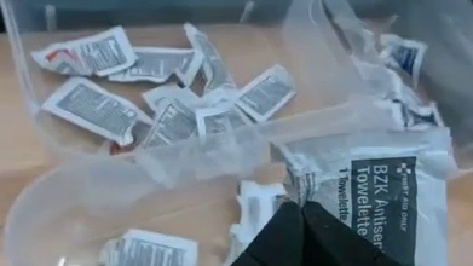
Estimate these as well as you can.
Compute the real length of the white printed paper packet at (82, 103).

Measured along its longest side, the white printed paper packet at (82, 103) is about 5.1 cm.

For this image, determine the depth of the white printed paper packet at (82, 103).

In camera coordinates, the white printed paper packet at (82, 103) has a depth of 23.6 cm.

